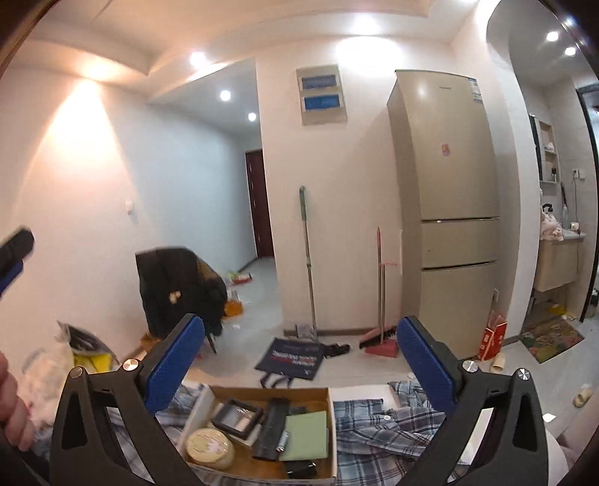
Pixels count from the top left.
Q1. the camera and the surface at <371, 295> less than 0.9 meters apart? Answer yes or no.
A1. no

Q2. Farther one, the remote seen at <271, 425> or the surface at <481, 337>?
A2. surface at <481, 337>

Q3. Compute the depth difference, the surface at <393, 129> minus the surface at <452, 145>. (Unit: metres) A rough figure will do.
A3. 0.4

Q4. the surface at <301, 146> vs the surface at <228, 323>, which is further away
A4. surface at <228, 323>

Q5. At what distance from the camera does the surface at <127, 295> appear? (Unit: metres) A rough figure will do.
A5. 1.6

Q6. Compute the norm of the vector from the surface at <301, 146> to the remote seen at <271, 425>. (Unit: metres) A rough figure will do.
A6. 1.6

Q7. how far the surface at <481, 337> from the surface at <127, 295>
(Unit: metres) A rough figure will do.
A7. 2.7

